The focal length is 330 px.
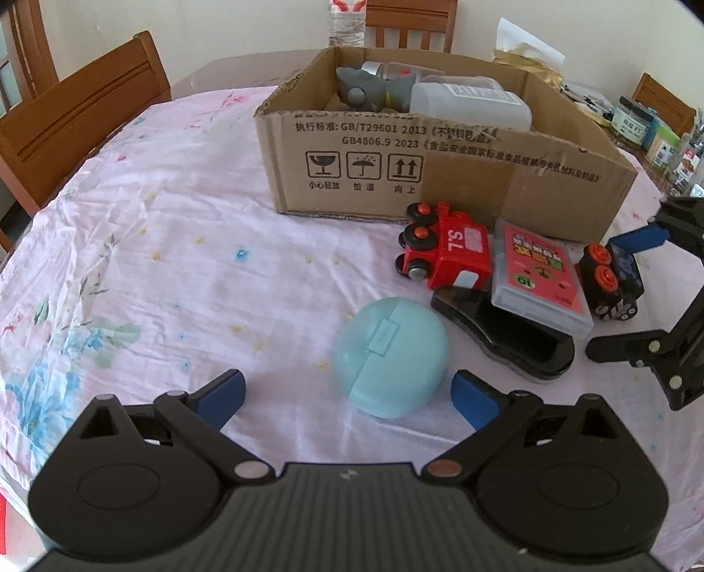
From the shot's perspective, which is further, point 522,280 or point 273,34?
point 273,34

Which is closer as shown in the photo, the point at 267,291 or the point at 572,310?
the point at 572,310

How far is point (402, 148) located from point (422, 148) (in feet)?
0.036

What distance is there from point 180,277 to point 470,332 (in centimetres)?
17.5

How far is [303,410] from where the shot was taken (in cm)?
14.3

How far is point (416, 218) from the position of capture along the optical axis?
0.177 metres

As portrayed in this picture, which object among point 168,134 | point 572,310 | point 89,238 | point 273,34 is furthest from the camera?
point 273,34

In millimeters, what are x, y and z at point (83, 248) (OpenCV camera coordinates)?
(-217, -39, 202)

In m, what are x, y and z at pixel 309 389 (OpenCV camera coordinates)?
(-0.018, 0.044, 0.149)

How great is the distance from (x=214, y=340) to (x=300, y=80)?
7.99 inches

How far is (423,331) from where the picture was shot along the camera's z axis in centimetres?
14.2

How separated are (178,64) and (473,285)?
1579mm

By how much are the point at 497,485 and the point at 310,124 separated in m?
0.177

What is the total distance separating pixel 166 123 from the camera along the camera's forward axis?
330mm

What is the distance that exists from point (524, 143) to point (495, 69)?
24.9cm

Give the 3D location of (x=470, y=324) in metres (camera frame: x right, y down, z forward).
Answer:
(0.062, 0.015, 0.159)

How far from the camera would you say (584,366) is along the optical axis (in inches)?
5.87

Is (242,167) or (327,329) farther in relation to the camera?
(242,167)

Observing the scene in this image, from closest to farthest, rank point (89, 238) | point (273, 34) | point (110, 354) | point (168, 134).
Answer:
point (110, 354), point (89, 238), point (168, 134), point (273, 34)

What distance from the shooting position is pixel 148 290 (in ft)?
0.594

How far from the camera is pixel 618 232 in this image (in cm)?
21.7

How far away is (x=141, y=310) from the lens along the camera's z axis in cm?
17.2

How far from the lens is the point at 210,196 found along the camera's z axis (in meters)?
0.229
